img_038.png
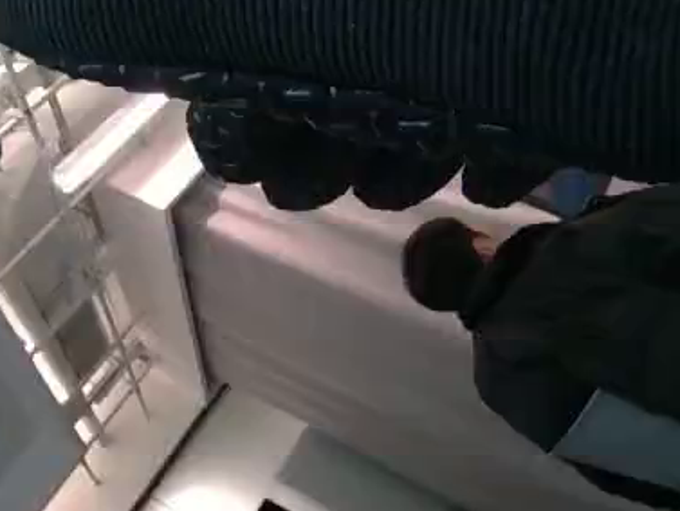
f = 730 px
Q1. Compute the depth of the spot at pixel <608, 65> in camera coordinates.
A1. 5.9 cm

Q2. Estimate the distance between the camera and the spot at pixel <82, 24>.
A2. 7.6 cm

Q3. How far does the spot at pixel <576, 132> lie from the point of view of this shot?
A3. 6.3 cm

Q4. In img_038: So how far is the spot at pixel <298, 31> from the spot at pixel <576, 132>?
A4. 2.7 cm

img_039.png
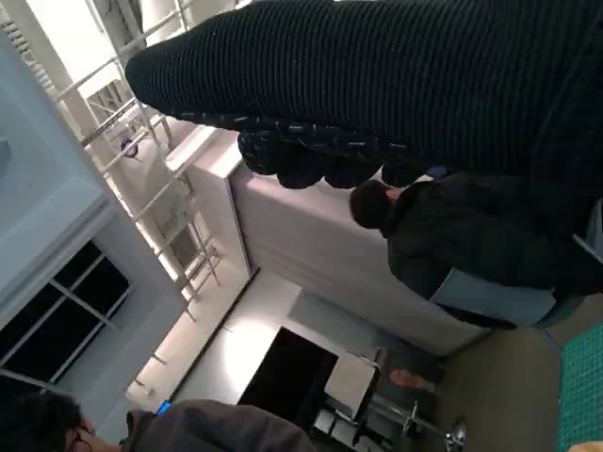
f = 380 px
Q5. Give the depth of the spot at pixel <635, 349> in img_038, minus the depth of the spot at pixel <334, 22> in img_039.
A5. 72.0 cm

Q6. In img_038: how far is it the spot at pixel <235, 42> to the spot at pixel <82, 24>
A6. 1.8 cm

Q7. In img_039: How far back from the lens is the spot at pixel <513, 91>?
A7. 5.4 cm

